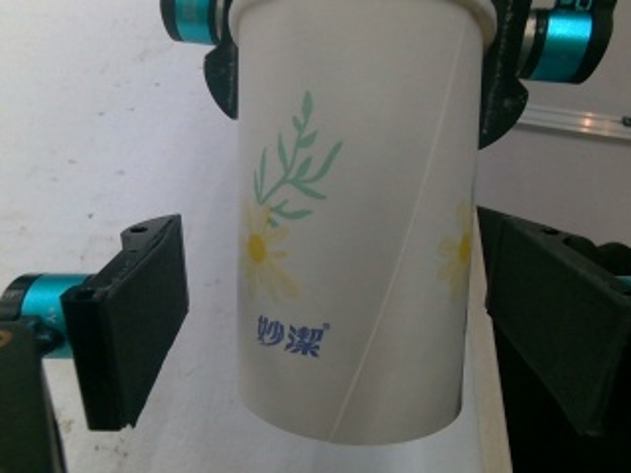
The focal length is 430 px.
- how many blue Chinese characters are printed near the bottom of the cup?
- There are two blue characters.
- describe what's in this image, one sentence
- A white paper cup printed with yellow flowers, a green sprig and blue Chinese characters is in view among black gripper parts with teal fittings, against a pale background.
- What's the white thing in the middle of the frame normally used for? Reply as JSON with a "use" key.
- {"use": "holding drinks"}
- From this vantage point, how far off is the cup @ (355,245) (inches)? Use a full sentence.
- The camera is separated from the cup @ (355,245) by 2.6 in.
